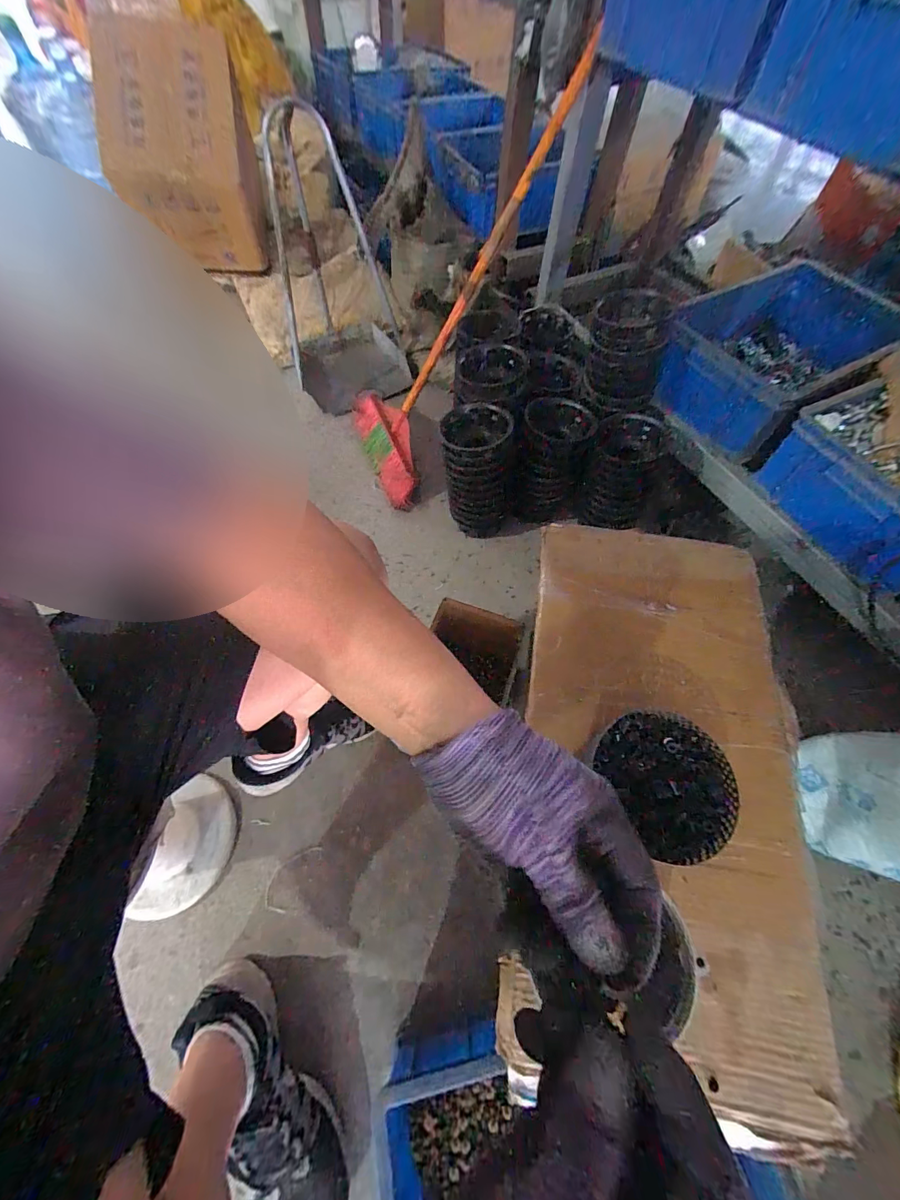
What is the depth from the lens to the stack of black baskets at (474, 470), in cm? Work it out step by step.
Edges: (475, 402), (489, 537)
True size across the view: about 27.9 cm
Apparent size = sqrt((489 - 475)^2 + (537 - 402)^2) = 136 px
Focal length: about 420 px
Distance = focal length * true size / apparent size = 420 * 27.9 / 136 = 86.2 cm
